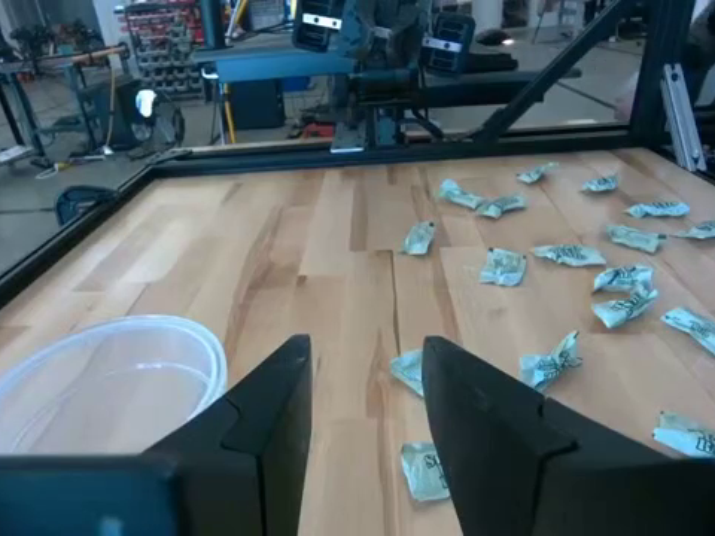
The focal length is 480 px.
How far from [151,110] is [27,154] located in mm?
885

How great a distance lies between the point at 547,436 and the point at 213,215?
0.40 meters

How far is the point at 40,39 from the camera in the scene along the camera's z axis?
121.68 inches

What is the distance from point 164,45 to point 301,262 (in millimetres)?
3717

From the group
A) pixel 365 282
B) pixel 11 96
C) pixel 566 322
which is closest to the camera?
pixel 566 322

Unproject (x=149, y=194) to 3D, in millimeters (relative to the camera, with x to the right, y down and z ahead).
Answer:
(-211, -75, 476)

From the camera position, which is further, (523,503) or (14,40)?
(14,40)

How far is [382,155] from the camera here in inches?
20.24

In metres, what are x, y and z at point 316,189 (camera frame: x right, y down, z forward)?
(-0.040, -0.074, 0.457)

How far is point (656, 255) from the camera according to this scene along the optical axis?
0.34 m

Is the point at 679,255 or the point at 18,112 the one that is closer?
the point at 679,255

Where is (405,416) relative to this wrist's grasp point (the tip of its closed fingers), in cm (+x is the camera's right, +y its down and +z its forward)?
(2.1, 5.3, 13.0)

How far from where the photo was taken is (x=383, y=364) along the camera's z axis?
0.27 m

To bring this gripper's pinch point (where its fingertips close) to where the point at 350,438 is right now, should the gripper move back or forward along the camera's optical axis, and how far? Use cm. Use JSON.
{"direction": "forward", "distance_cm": 12.0}

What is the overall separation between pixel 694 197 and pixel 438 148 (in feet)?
0.75

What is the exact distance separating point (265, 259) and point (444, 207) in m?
0.16

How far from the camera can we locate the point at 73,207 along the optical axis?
0.46 metres

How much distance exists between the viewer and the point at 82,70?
3194 millimetres

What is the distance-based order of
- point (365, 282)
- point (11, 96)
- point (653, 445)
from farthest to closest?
point (11, 96) > point (365, 282) > point (653, 445)

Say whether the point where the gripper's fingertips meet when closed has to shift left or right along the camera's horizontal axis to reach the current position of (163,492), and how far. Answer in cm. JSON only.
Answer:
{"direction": "left", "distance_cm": 1.7}

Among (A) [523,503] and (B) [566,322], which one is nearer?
(A) [523,503]

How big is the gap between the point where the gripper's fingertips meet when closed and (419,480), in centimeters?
12.7

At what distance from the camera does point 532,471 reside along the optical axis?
0.06 meters

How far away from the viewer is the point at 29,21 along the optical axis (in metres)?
3.19

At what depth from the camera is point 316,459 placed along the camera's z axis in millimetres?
222

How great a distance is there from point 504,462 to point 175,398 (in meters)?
0.21

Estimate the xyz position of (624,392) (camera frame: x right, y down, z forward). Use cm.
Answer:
(13.2, 6.2, 24.6)
